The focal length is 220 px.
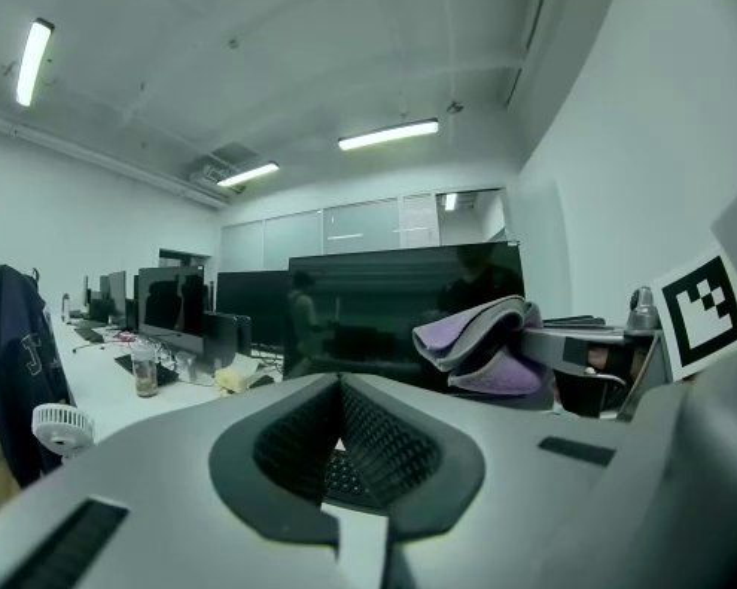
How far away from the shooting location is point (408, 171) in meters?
3.11

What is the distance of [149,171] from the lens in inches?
88.80

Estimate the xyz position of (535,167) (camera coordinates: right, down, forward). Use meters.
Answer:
(2.084, -1.470, 2.201)

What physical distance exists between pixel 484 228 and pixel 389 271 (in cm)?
312.0

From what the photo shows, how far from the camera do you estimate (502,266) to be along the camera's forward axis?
0.52 m

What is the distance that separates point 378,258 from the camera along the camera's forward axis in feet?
1.91

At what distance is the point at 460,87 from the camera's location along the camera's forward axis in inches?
92.18

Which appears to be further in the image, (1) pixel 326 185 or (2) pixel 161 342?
(1) pixel 326 185

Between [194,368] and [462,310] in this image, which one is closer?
[462,310]

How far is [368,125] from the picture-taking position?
297.2 centimetres

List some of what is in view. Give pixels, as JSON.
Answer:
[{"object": "cloth", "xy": [477, 341]}]

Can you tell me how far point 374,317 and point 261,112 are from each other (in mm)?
3502

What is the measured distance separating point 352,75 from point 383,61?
0.42 meters

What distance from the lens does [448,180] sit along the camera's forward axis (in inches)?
117.66

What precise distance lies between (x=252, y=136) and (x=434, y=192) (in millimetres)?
3055

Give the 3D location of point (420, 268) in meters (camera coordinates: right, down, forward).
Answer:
(0.130, -0.063, 0.556)

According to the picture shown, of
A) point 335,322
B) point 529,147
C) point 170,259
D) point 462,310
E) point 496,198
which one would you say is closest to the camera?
point 462,310

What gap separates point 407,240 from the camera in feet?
10.58
